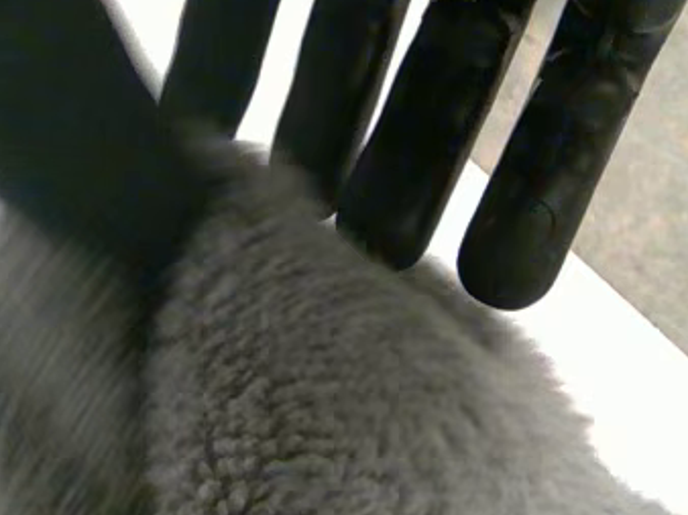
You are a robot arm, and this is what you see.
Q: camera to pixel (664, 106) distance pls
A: about 0.771 m
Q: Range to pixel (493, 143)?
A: about 0.892 m
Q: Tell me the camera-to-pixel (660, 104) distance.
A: about 0.772 m
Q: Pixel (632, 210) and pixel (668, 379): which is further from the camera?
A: pixel (632, 210)
